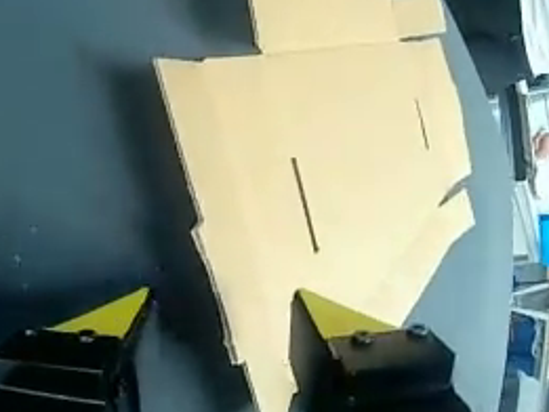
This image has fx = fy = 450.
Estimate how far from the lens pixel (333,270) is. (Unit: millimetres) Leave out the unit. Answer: 215
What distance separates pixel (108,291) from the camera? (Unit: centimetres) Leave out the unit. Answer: 11.8
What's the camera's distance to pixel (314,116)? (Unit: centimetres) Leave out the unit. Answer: 21.2
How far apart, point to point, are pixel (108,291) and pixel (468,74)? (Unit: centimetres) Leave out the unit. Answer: 58.6
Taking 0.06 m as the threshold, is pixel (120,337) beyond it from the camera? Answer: yes
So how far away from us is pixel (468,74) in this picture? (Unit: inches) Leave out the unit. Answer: 22.2
